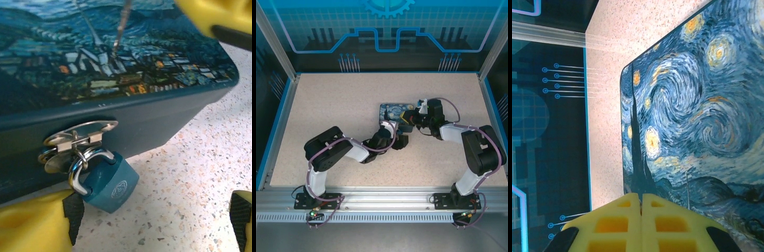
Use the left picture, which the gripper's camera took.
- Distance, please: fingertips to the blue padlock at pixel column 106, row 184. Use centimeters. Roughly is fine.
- 2 cm
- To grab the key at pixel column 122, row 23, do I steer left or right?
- left
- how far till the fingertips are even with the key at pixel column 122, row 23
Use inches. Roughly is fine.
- 1 in
